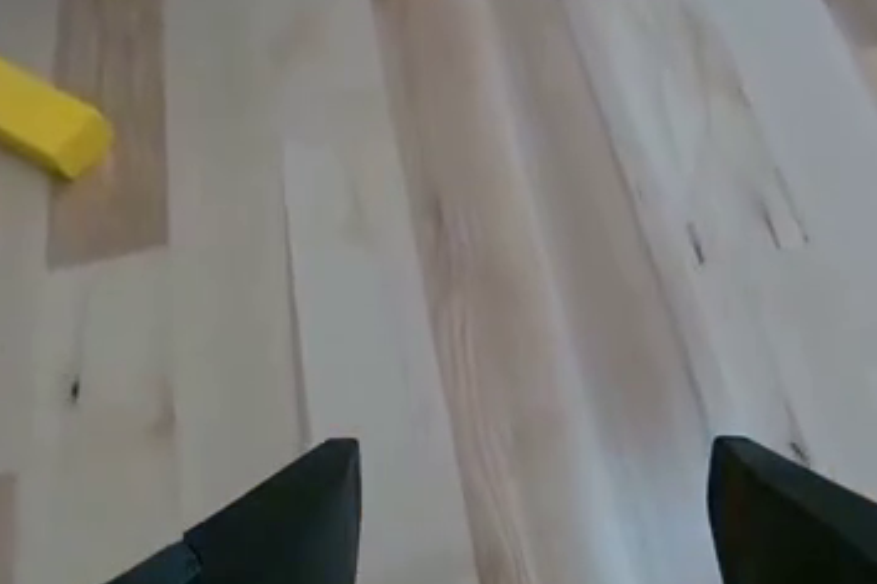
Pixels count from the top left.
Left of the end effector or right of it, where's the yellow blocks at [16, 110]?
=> I'd say left.
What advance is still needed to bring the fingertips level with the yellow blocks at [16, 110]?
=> 0.215 m ahead.
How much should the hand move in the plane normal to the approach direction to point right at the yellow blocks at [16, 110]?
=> Shift 0.176 m left and 0.031 m up.
